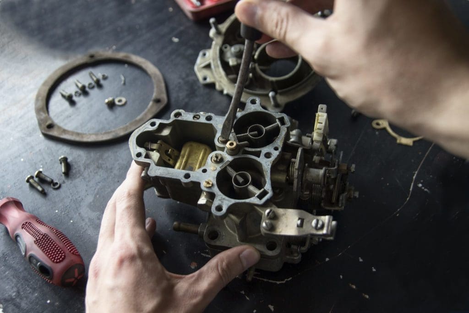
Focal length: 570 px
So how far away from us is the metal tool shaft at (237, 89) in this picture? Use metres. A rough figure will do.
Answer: Approximately 0.35 meters
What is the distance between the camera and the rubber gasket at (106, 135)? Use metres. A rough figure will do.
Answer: Approximately 0.46 meters
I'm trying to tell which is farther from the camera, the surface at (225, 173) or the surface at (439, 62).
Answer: The surface at (225, 173)
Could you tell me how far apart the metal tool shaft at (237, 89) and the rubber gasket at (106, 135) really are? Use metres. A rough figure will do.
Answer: Approximately 0.15 meters
